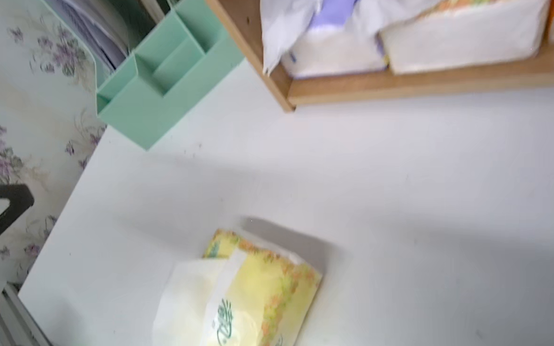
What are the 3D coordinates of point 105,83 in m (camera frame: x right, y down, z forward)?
(-0.249, -0.121, 0.436)

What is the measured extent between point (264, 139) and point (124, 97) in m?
0.200

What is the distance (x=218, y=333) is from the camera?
0.695 ft

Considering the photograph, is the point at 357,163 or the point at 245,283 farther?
the point at 357,163

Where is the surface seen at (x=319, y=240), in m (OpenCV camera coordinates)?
(0.034, 0.053, 0.271)

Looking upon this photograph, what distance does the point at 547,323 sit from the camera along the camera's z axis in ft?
0.628

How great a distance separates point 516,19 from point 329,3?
12.6 centimetres

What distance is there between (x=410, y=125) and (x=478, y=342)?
155 millimetres

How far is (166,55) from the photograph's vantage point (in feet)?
1.463

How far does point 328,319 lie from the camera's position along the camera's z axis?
0.785ft

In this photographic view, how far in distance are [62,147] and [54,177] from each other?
56 mm

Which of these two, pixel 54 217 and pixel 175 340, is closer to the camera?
pixel 175 340

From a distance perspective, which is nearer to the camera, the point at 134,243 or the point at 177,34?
the point at 134,243

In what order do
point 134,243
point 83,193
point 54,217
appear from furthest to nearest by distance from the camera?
point 54,217 > point 83,193 > point 134,243

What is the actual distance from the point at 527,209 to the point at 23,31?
70.6 cm

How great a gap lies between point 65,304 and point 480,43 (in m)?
0.517

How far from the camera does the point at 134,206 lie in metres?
0.415

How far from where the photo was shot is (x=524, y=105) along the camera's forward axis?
0.826ft

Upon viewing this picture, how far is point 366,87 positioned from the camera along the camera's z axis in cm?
30.3

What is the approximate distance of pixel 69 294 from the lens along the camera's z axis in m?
0.397

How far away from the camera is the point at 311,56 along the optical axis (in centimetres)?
31.0

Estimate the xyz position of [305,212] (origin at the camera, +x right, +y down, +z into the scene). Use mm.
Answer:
(23, 34, 290)

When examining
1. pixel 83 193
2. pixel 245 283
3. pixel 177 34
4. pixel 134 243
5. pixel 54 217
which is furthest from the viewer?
pixel 54 217
